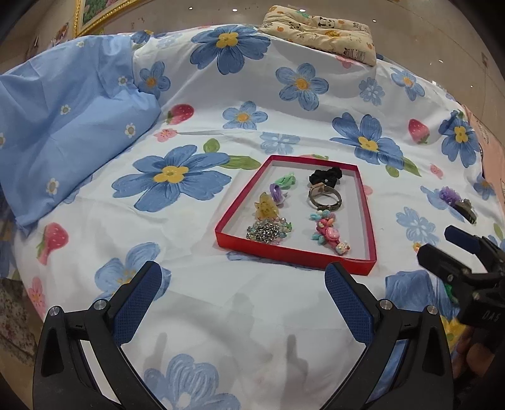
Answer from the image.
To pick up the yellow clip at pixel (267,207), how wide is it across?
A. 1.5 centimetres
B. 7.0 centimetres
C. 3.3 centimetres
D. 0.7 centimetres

C

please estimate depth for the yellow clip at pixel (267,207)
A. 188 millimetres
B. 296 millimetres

B

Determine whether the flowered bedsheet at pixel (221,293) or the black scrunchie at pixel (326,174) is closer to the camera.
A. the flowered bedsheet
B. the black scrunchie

A

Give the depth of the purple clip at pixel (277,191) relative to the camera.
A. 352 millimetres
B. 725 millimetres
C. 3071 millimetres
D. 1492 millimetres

A

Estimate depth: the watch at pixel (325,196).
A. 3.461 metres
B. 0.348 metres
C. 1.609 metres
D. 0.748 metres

B

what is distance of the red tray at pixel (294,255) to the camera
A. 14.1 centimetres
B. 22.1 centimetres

B

